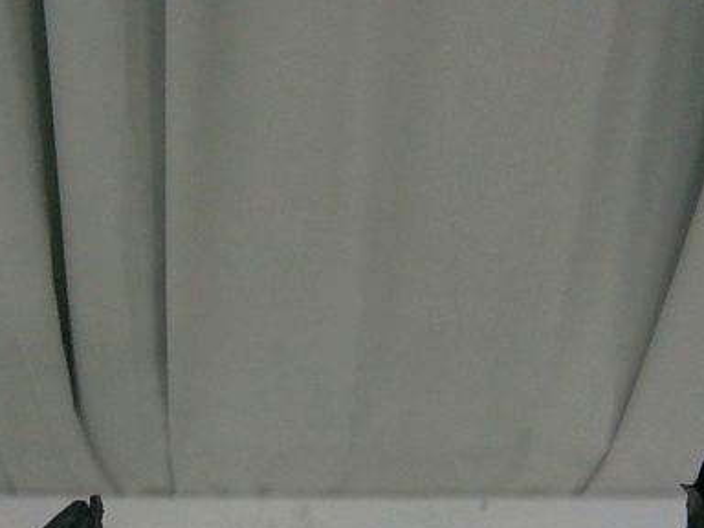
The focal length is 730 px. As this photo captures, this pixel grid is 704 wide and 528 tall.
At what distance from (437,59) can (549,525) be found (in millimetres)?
362

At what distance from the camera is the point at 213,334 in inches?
19.57

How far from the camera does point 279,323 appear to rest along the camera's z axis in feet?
1.64

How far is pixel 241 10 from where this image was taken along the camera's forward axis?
41.5 cm

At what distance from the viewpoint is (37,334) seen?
479mm

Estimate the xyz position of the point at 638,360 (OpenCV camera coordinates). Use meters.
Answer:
(0.208, 0.071, 0.537)

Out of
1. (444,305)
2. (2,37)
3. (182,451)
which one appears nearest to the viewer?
(2,37)

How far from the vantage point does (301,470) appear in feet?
1.85

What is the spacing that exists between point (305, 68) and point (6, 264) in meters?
0.23

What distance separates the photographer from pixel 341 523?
553 mm

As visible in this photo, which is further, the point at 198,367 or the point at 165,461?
the point at 165,461

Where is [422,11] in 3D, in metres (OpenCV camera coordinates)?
(0.039, -0.139, 0.426)

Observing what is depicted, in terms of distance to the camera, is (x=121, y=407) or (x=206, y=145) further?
(x=121, y=407)

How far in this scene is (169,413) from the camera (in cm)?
52.5

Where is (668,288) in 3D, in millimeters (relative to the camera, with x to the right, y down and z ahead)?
(217, 18, 514)

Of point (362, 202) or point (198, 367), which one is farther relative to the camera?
point (198, 367)

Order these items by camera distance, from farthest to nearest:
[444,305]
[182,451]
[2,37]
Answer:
[182,451], [444,305], [2,37]

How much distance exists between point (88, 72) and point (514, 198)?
267 millimetres

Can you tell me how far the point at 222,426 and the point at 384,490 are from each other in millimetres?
145

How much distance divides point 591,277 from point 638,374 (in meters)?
0.09

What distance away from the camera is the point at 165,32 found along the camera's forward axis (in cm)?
41.3

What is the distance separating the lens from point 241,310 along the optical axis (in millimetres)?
491

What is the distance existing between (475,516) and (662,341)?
19.4cm
